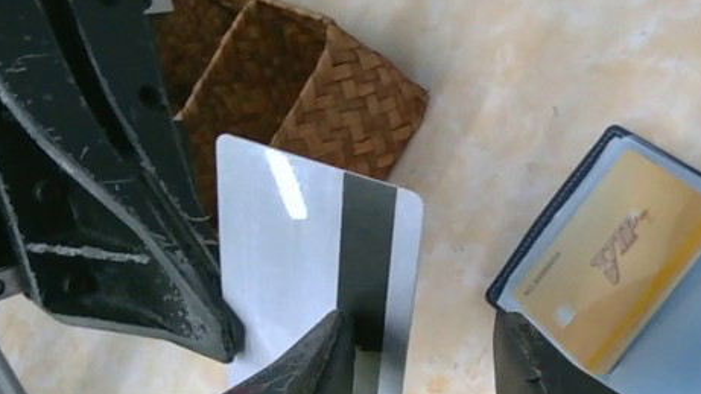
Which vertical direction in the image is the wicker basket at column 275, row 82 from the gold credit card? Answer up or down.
Up.
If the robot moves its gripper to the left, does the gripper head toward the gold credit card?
Nope.
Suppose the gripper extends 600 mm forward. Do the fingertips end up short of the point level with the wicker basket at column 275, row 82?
Nope.
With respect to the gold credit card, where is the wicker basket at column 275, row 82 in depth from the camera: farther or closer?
Farther.
